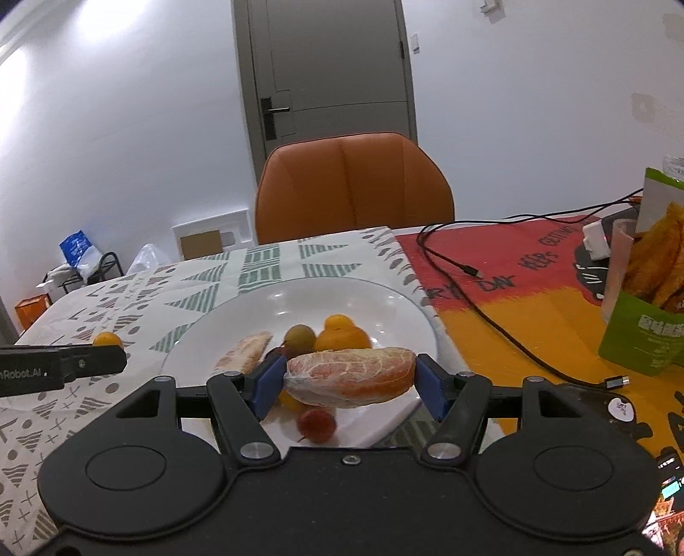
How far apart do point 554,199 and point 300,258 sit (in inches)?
27.57

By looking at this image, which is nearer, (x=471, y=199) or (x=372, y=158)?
(x=372, y=158)

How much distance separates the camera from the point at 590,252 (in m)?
0.362

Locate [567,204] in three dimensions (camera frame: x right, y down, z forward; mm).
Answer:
(552, -200, 664)

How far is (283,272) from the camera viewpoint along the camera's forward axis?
407 millimetres

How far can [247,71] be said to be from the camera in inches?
51.58

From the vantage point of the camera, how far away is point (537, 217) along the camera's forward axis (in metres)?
0.532

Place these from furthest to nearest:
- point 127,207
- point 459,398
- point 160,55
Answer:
point 127,207
point 160,55
point 459,398

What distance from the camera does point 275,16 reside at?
46.85 inches

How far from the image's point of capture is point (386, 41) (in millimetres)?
1338

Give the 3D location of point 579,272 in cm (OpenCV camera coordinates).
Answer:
(30.0, -1.4, 34.3)

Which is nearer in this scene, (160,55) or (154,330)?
(154,330)

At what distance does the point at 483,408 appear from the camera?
0.238ft

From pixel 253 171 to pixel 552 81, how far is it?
1.429 metres

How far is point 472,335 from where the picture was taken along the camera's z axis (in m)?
0.272

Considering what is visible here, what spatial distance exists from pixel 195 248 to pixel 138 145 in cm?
69.9

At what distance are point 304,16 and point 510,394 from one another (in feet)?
6.020
